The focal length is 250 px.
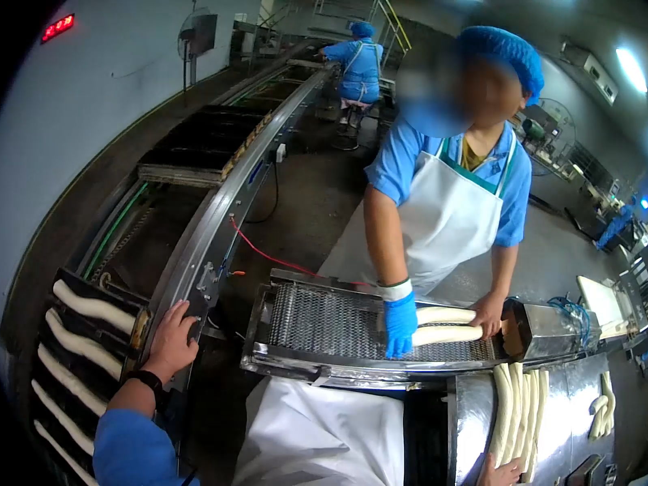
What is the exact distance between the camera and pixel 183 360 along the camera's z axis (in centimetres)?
45.1

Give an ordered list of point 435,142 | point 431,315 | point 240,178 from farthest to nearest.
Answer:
point 240,178
point 431,315
point 435,142

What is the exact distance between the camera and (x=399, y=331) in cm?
51.3

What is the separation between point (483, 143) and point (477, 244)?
26.1cm

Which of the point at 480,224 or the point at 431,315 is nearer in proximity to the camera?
the point at 480,224

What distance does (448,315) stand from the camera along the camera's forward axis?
2.089 feet

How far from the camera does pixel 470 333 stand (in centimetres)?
58.4

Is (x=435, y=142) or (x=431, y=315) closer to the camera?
(x=435, y=142)

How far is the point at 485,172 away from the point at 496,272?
32.9 cm

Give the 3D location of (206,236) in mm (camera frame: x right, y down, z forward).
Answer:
(-327, -19, 633)

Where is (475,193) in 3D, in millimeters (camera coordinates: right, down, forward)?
(348, -117, 494)

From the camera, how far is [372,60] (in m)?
2.043

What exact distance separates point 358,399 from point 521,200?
736mm

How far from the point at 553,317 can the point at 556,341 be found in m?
0.089

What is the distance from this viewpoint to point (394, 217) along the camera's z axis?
522 mm

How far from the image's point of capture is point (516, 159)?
0.464m

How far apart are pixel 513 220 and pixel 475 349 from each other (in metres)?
0.404

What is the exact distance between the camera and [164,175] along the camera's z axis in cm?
75.7

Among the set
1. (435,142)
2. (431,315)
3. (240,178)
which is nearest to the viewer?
(435,142)

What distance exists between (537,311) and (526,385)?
0.798 ft

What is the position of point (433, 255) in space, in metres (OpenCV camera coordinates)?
(0.284, 0.033, 0.608)

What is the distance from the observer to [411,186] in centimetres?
52.2
